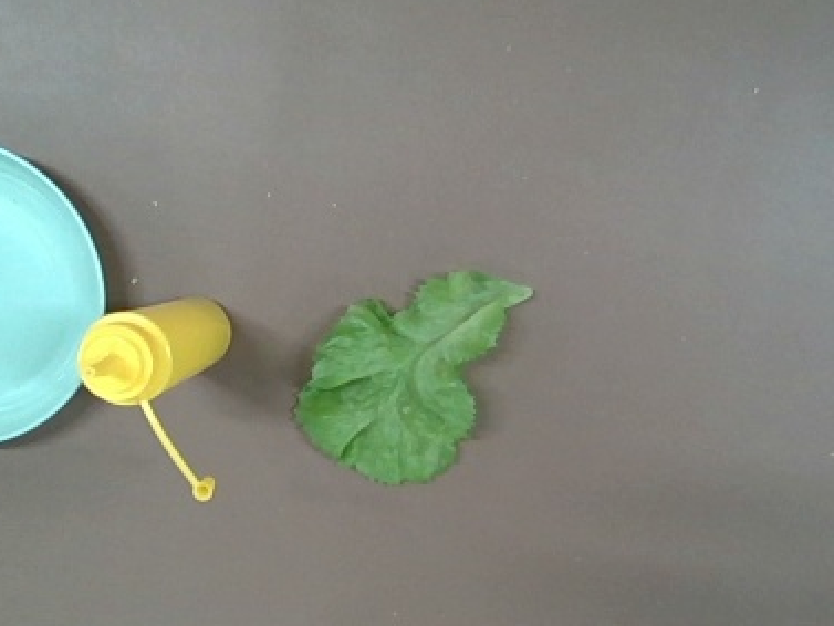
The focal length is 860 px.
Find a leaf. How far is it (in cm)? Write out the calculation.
Pixel: (388, 408)
Opposite edges: (359, 470), (445, 274)
Size in pixels = √((445 − 359)² + (470 − 274)²) = 214 px
Actual size ≈ 14.2 cm
Distance = focal length × actual size / size in pixels = 860 × 14.2 / 214 = 57.1 cm
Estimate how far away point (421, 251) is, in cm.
55.7
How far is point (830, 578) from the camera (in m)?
0.580
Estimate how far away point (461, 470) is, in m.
0.576
